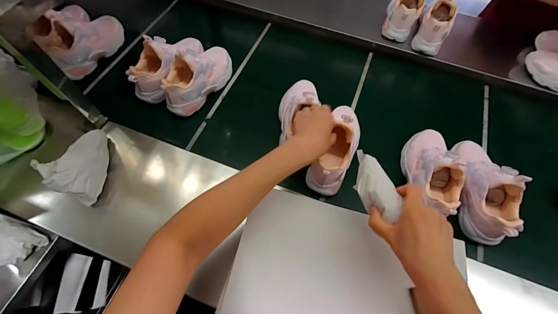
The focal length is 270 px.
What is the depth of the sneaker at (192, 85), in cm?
63.2
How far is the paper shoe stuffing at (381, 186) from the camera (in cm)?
40.2
